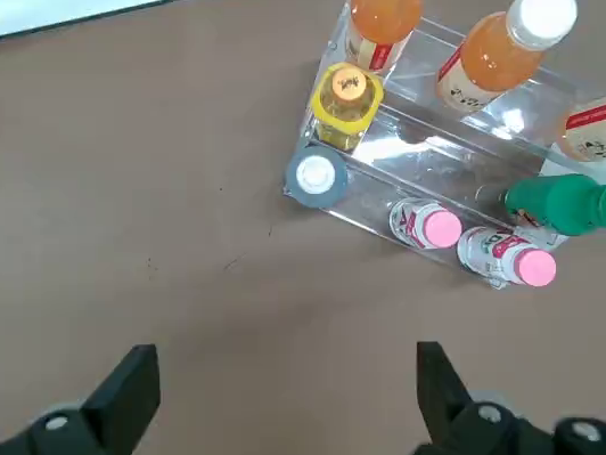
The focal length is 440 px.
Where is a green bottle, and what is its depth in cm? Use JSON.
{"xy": [568, 203], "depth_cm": 43.7}
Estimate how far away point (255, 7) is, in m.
0.683
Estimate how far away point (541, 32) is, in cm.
28.7
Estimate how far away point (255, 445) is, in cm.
67.3
